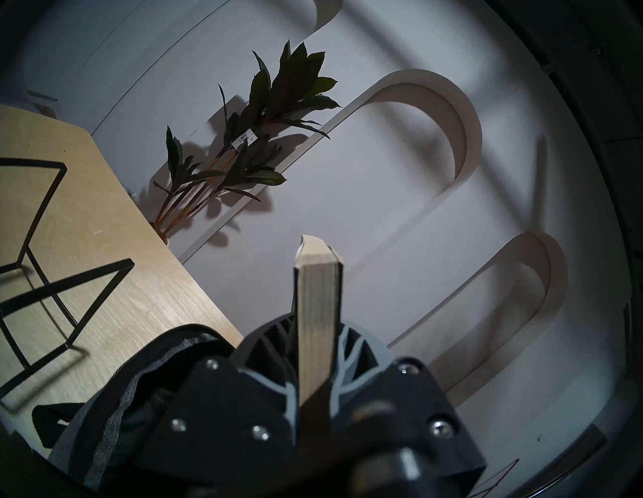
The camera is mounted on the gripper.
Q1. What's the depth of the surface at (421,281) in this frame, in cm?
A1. Close to 147.3 centimeters.

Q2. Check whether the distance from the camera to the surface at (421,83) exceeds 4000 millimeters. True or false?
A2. False

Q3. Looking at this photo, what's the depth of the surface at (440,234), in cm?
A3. 143.7 centimeters from the camera.

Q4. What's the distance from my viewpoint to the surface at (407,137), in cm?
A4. It's about 155.4 centimeters away.

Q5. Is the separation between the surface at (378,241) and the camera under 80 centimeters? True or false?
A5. False

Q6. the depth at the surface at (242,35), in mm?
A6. Around 1459 millimeters.

